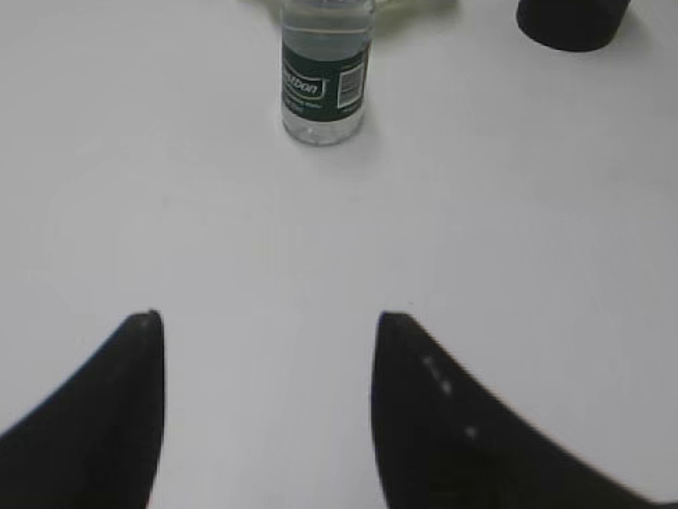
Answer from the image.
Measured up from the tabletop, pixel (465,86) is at 0.0 inches.
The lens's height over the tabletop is 13.6 inches.
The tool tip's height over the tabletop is 9.2 inches.
